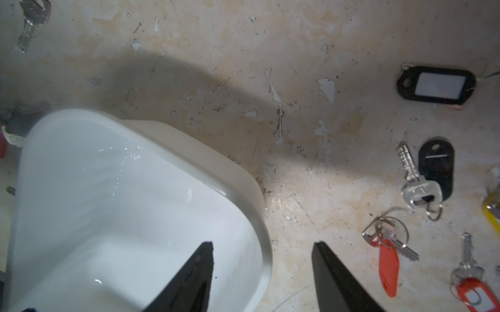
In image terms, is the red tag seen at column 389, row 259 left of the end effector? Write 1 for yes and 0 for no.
0
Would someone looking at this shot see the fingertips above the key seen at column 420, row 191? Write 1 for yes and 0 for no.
0
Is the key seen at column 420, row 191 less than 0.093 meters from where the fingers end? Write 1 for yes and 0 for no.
0
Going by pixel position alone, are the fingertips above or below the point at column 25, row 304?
above
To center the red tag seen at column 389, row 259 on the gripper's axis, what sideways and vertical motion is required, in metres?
0.117 to the right and 0.063 down
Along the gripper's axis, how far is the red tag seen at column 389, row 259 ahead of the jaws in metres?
0.039
